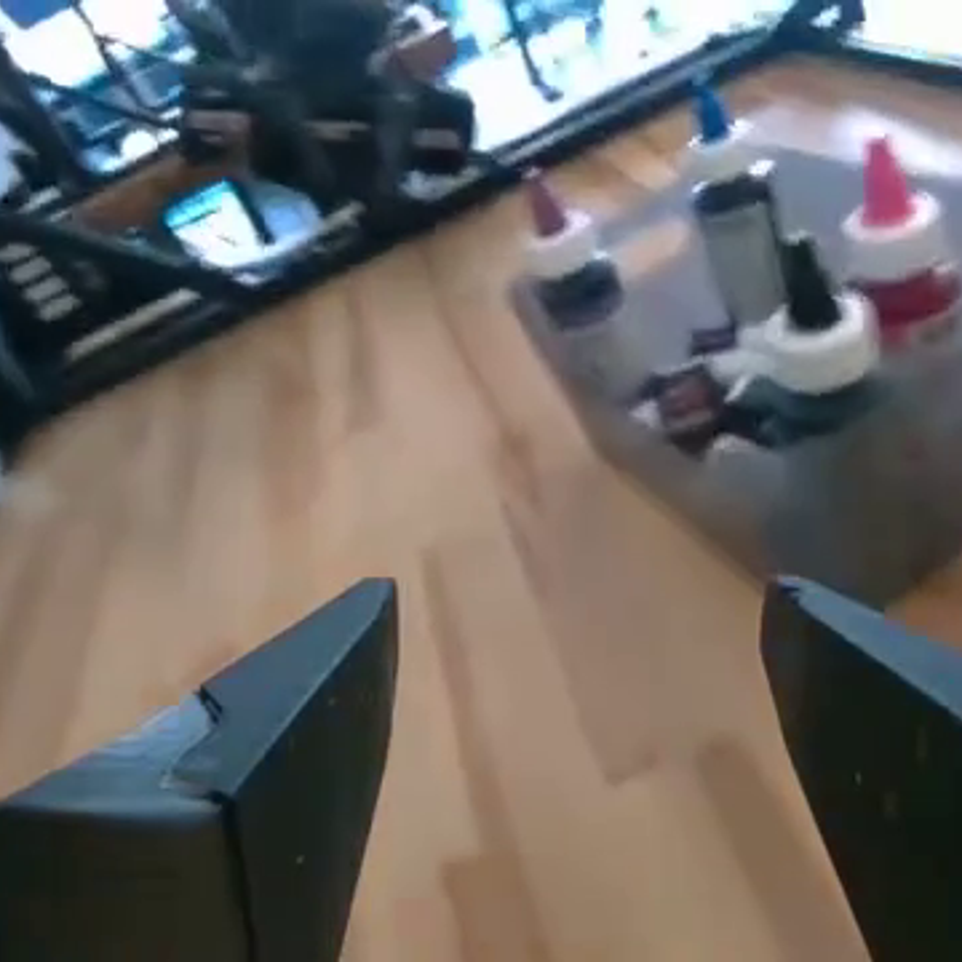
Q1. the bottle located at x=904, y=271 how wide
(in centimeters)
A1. 2.8 centimeters

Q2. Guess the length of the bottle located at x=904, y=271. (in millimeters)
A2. 61 millimeters

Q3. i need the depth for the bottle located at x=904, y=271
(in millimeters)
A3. 262 millimeters

